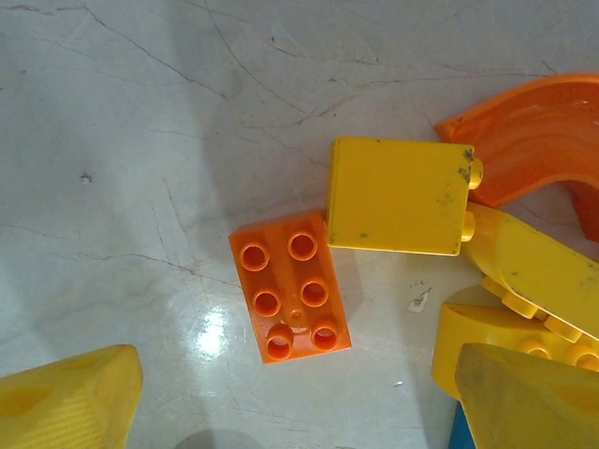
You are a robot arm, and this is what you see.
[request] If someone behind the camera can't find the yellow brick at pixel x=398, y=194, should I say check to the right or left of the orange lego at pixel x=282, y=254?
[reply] right
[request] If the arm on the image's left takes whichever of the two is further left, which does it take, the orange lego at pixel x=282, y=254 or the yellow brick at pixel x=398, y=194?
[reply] the orange lego
